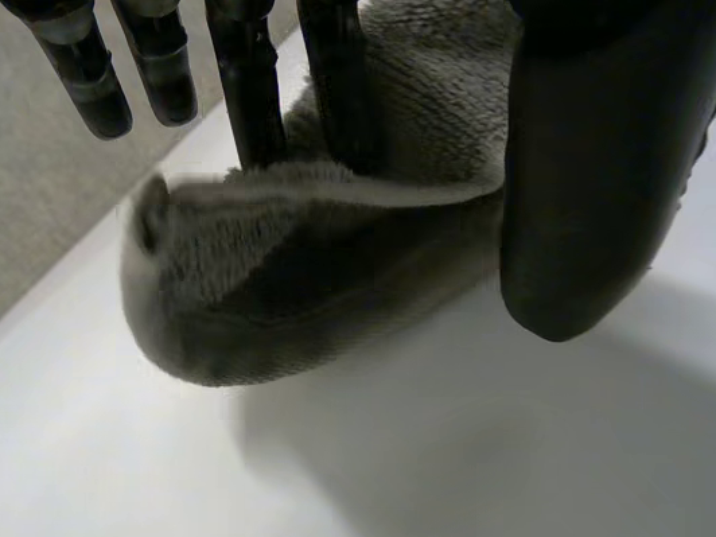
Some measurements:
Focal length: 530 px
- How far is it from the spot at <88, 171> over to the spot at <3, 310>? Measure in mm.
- ~182 millimetres
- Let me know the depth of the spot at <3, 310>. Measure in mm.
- ~567 millimetres
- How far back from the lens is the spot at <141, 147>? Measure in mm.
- ~594 millimetres
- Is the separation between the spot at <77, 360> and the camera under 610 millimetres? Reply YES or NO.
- YES
